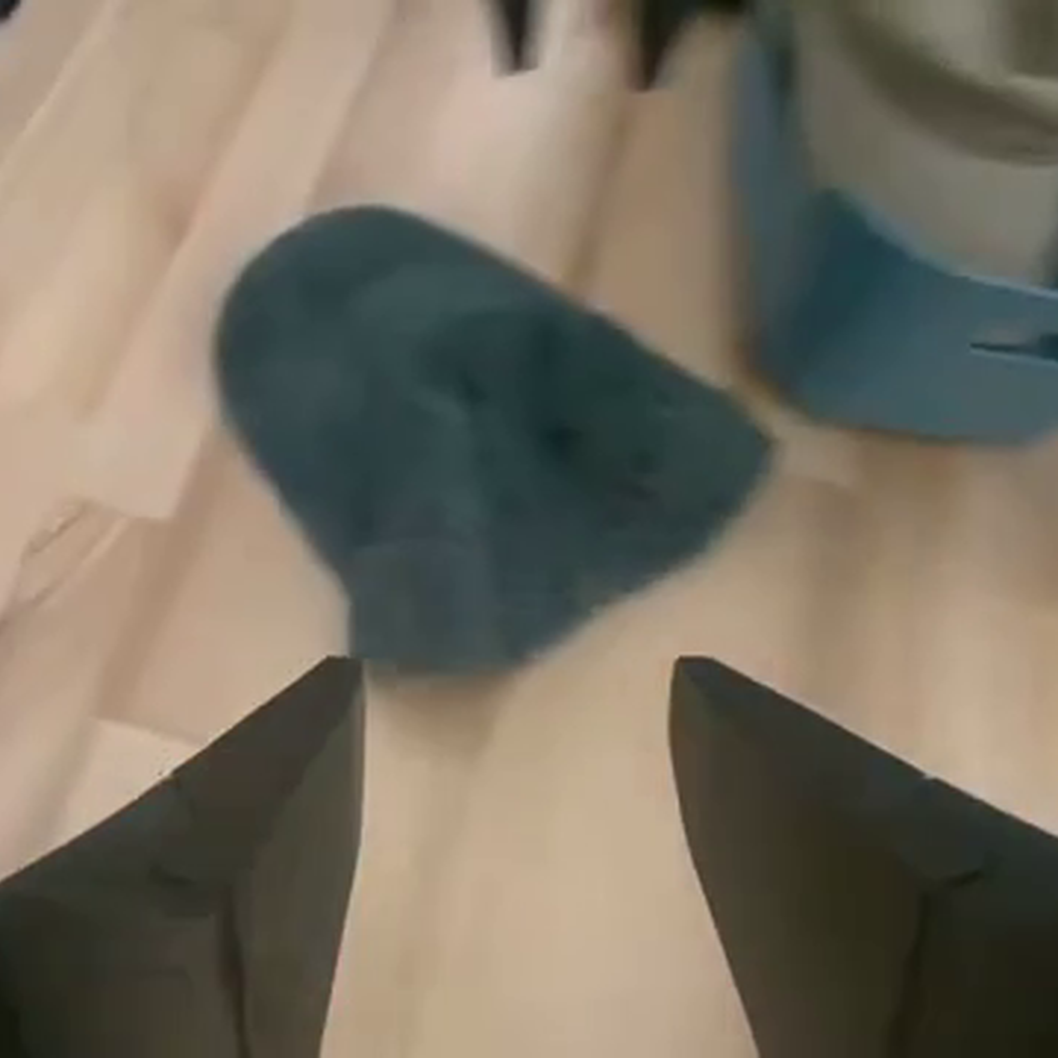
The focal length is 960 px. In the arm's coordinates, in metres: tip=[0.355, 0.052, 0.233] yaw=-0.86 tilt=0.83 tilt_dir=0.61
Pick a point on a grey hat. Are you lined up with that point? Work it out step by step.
Grey hat: pixel (506, 465)
Where the gripper would land if lowered straight down: (392, 906)
Offset right in the picture ≈ 0.034 m
Offset up in the picture ≈ 0.145 m
Picture right, in the arm's axes = (cos(yaw), sin(yaw)) = (cos(-0.86), sin(-0.86)) = (0.652, -0.758)
Picture up, in the arm's axes = (-sin(yaw), cos(yaw)) = (0.758, 0.652)
Move = offset right × picture right + offset up × picture up = 0.034 × (0.652, -0.758) + 0.145 × (0.758, 0.652) = (0.132, 0.069) m
Target = tip + move = (0.355, 0.052) + (0.132, 0.069) = (0.487, 0.121) m
Length of the move = √(0.132² + 0.069²) = 0.149 m
Lined up (within 0.02 m)? 0.149 ≥ 0.02, so no
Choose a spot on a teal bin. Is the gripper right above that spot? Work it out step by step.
Teal bin: pixel (909, 348)
Where the gripper would land if lowered straight down: (392, 906)
Offset right in the picture ≈ 0.189 m
Offset up in the picture ≈ 0.196 m
Picture right, in the arm's axes = (cos(yaw), sin(yaw)) = (cos(-0.86), sin(-0.86)) = (0.652, -0.758)
Picture up, in the arm's axes = (-sin(yaw), cos(yaw)) = (0.758, 0.652)
Move = offset right × picture right + offset up × picture up = 0.189 × (0.652, -0.758) + 0.196 × (0.758, 0.652) = (0.272, -0.015) m
Target = tip + move = (0.355, 0.052) + (0.272, -0.015) = (0.627, 0.037) m
Length of the move = √(0.272² + (-0.015)²) = 0.272 m
Lined up (within 0.02 m)? 0.272 ≥ 0.02, so no
